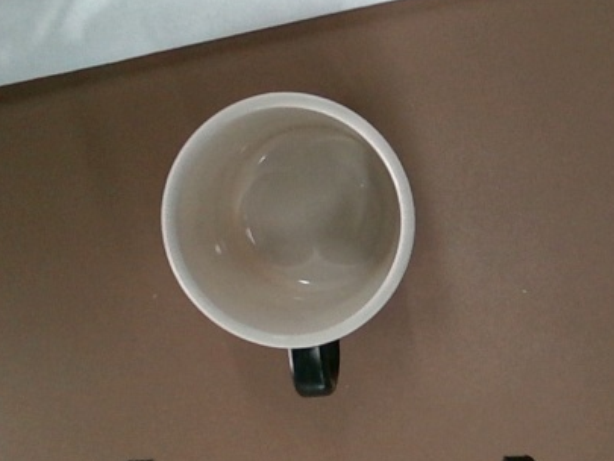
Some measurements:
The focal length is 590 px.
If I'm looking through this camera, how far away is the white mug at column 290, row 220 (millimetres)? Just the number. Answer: 306
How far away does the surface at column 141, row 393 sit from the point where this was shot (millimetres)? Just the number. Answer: 325
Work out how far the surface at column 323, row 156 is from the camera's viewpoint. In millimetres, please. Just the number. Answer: 302
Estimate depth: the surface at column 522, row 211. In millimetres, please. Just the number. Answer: 289
